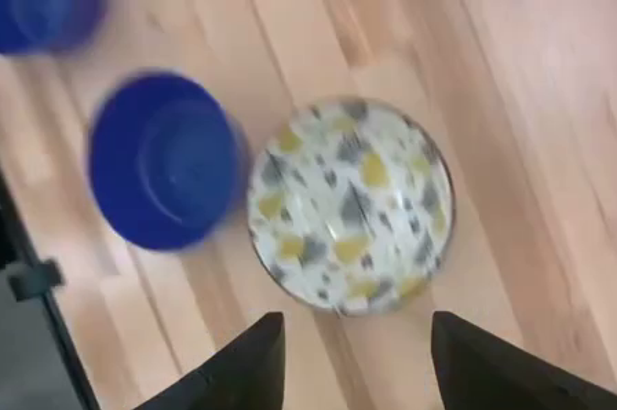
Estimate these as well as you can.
(1) I'm curious how wide the glossy blue mini bowl at (168, 156) is. In millimeters, please. Digits only.
Solution: 111
(2) I'm trying to figure out if the glossy blue mini bowl at (168, 156) or the patterned bowl at (349, 193) is closer to the camera. Which?
Solution: patterned bowl
